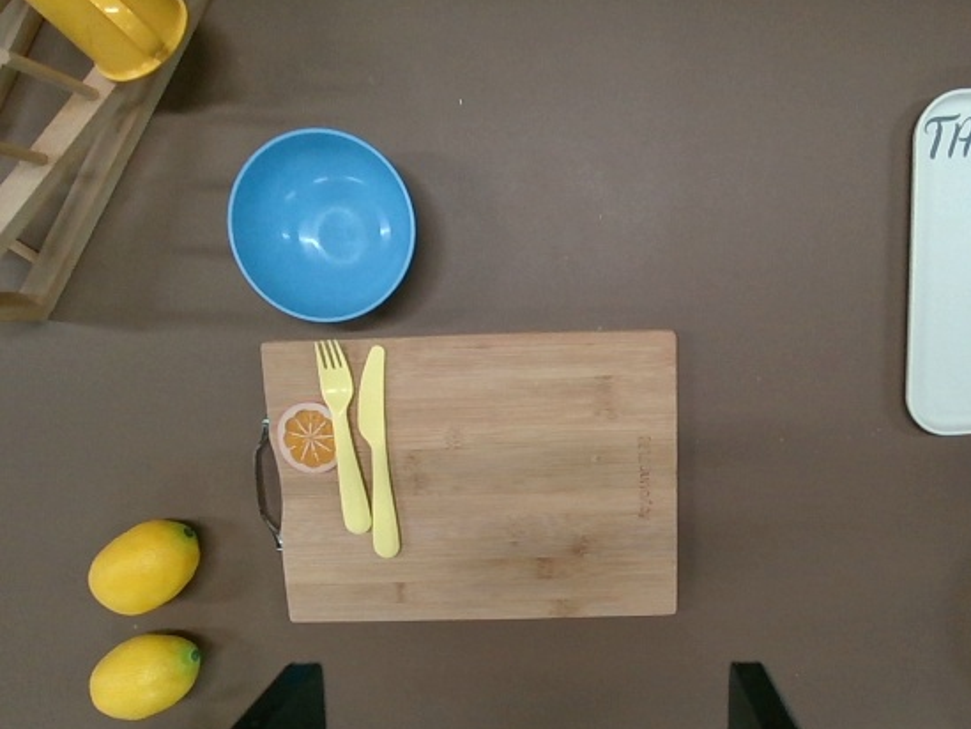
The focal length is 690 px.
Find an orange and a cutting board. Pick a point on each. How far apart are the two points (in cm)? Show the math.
Orange: at (305, 432), depth ≈ 55.3 cm
Cutting board: at (533, 441), depth ≈ 55.6 cm
Difference in the image plane ≈ 18.5 cm
Depth difference = 55.6 − 55.3 = 0.3 cm
Straight-line distance = √(difference in the image plane² + depth difference²) = √(18.5² + 0.3²) = 18.5 cm
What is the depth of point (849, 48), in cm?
52.0
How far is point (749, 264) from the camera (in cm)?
54.7
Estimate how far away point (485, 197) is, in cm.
53.9
